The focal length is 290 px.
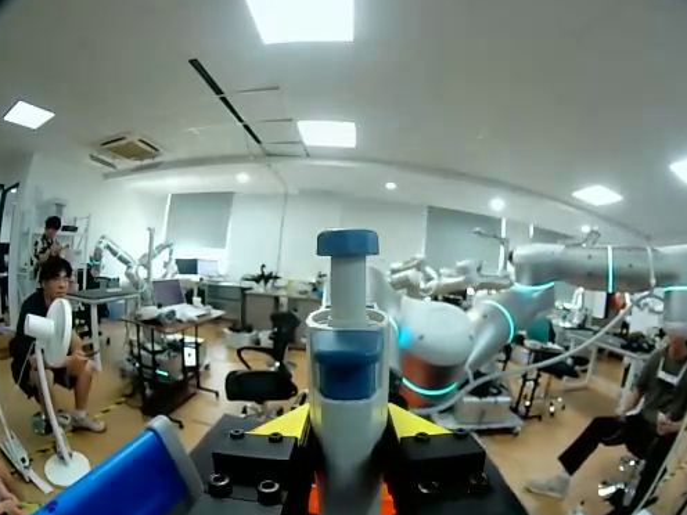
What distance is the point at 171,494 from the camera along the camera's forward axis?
0.512 ft

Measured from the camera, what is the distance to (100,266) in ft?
6.662

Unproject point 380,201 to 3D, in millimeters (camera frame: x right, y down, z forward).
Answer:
(667, -1038, 5321)

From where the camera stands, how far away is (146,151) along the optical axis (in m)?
3.134

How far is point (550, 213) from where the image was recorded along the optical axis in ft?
13.599

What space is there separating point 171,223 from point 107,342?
3209mm

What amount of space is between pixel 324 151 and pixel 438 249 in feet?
9.316

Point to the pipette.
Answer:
(346, 367)

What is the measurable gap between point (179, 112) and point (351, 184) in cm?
285.2

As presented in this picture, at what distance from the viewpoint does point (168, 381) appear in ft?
6.652

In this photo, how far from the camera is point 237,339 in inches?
136.53

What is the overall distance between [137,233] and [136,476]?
20.370 feet

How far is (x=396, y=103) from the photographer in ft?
7.462

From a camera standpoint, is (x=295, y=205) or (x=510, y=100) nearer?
(x=510, y=100)

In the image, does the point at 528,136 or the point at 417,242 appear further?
the point at 417,242

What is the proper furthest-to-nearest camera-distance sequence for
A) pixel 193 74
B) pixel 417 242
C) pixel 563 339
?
pixel 417 242
pixel 563 339
pixel 193 74

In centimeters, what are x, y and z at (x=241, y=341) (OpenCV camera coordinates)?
(-129.4, 103.3, 345.3)

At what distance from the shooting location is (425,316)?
35.5 centimetres
